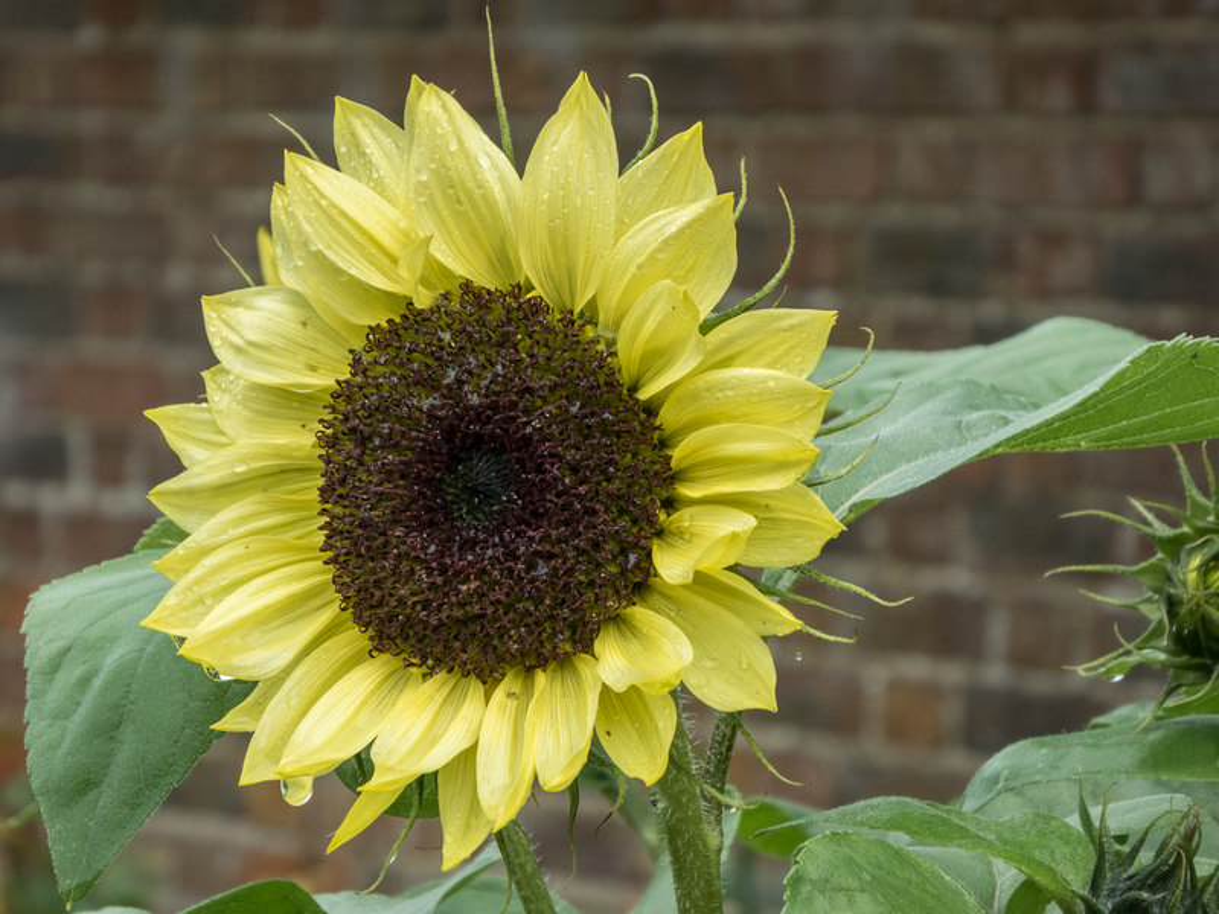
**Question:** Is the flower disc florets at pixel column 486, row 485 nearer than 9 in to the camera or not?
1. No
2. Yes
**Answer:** 1

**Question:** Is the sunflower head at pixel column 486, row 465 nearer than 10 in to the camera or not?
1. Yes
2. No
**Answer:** 2

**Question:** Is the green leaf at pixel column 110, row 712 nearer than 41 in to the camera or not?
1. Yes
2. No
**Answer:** 1

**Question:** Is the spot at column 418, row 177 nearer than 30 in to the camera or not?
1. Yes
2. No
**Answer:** 1

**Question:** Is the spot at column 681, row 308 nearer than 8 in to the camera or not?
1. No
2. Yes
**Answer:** 1

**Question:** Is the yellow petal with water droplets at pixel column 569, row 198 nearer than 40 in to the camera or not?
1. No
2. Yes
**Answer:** 2

